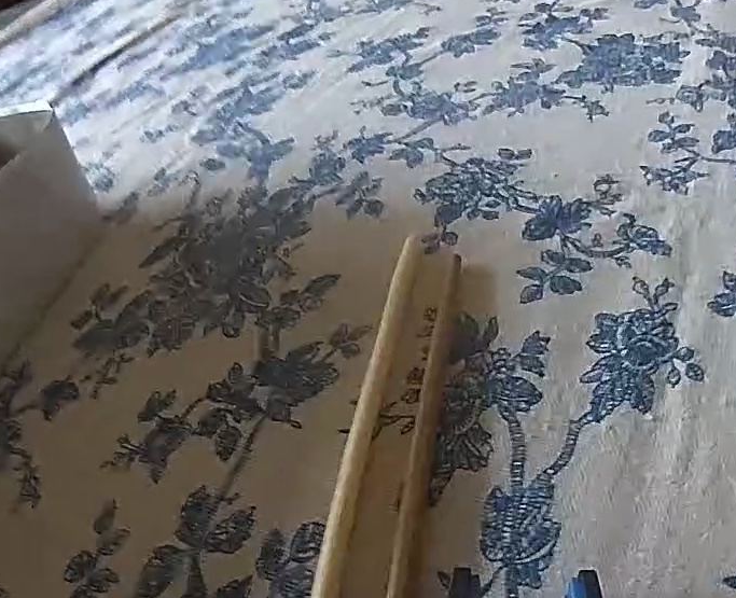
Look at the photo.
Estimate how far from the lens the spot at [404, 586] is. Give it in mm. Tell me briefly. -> From the lens, the spot at [404, 586] is about 127 millimeters away.
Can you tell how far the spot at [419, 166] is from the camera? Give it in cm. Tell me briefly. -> The spot at [419, 166] is at a depth of 23.1 centimeters.
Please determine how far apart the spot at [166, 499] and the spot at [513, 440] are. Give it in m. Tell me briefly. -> The spot at [166, 499] and the spot at [513, 440] sit about 0.087 meters from each other.
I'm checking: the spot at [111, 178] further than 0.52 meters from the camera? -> no
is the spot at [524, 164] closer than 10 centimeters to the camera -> no
